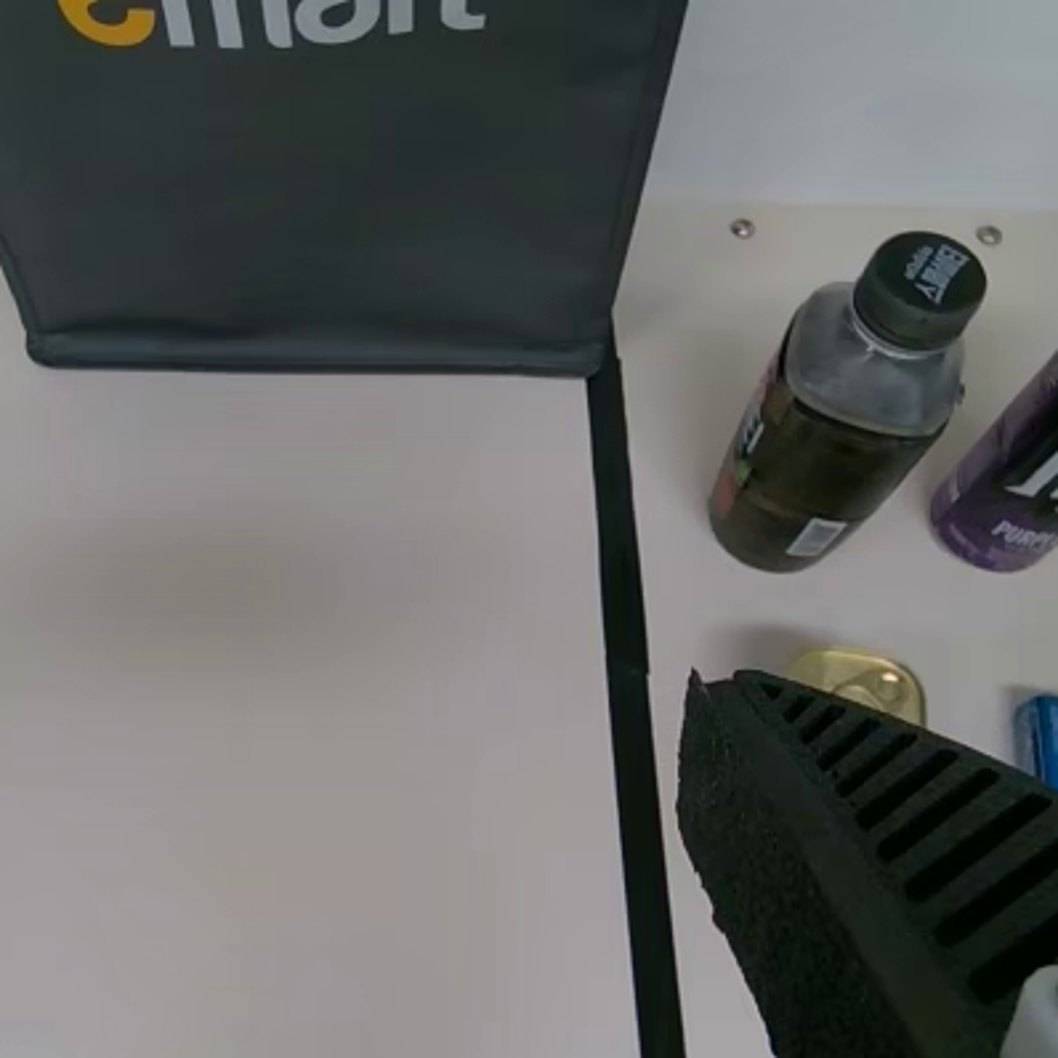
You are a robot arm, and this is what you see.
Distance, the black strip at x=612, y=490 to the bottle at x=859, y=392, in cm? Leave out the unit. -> 14.8
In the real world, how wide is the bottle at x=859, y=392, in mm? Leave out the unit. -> 68
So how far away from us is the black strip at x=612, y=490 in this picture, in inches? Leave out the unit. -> 20.4
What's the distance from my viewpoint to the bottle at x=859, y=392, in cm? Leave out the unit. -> 38.5
